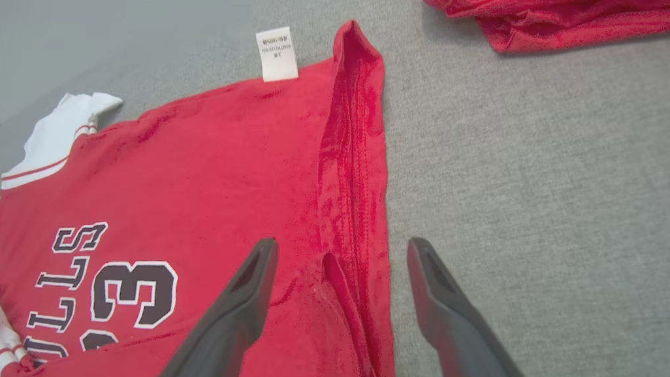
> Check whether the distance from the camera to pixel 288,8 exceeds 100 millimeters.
Yes
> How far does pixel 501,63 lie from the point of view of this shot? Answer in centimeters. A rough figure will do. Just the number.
18
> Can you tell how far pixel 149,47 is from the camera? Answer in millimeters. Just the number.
382
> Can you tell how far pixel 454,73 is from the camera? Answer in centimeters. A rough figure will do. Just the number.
19
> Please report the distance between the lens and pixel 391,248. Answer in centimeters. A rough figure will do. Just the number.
16
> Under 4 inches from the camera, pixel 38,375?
No
